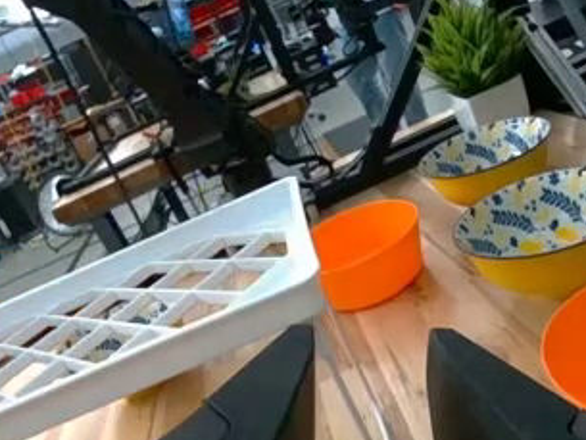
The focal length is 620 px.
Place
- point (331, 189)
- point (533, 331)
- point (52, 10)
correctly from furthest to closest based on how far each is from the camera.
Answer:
point (331, 189) → point (52, 10) → point (533, 331)

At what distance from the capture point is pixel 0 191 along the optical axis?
3.89m

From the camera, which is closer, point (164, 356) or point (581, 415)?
point (581, 415)

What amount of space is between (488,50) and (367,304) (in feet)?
1.15

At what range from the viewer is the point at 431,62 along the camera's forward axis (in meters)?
0.72

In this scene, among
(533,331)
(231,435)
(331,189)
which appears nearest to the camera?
(231,435)

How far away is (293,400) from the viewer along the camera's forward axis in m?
0.07

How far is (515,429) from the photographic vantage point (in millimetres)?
69

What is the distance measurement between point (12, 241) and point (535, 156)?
3958 millimetres

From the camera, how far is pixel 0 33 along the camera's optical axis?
3.62 metres

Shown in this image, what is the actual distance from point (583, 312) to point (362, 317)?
0.21 meters

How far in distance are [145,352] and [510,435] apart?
146 millimetres

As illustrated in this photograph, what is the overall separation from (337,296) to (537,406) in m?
0.44

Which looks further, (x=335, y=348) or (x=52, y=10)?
(x=52, y=10)

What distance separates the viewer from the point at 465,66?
69.6cm

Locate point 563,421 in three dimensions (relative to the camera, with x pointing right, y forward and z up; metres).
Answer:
(0.031, 0.069, -0.023)

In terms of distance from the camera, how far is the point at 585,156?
58.9 centimetres

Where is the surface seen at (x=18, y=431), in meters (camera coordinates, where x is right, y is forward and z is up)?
(-0.087, 0.198, -0.067)

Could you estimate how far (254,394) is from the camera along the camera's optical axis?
77 mm

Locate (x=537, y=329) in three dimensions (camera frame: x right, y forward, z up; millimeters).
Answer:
(155, 385, -70)

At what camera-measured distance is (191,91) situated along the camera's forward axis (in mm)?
680

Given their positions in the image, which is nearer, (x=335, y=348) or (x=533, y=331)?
(x=533, y=331)

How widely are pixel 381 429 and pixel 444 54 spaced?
1.584ft
